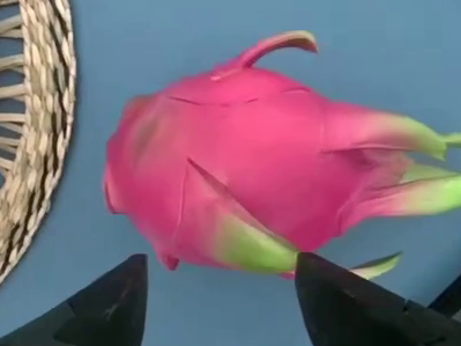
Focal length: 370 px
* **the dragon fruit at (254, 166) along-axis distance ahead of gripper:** 2.5 centimeters
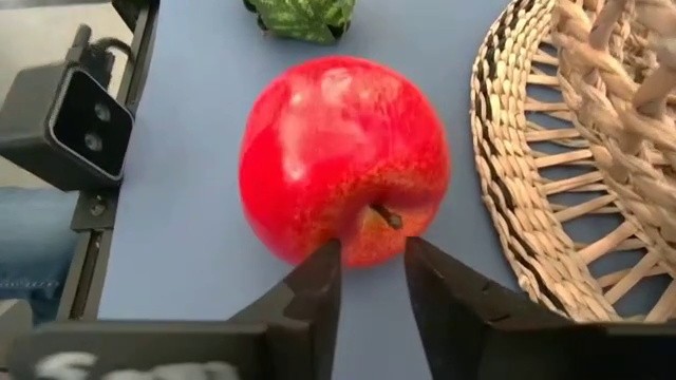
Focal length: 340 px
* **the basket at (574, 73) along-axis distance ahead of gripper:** 4.1 centimeters
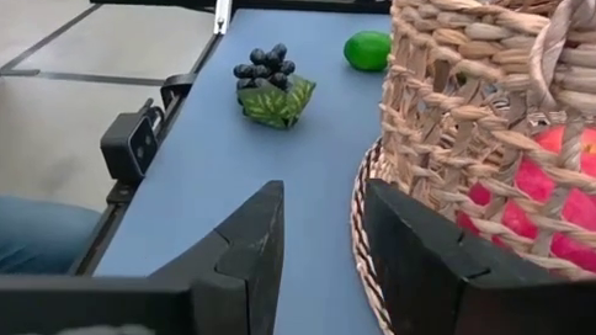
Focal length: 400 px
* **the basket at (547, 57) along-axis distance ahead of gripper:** 3.6 centimeters
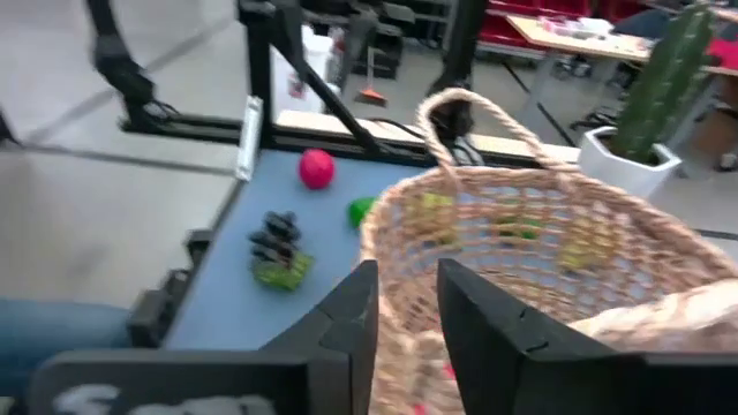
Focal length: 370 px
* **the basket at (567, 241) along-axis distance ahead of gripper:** 24.6 centimeters
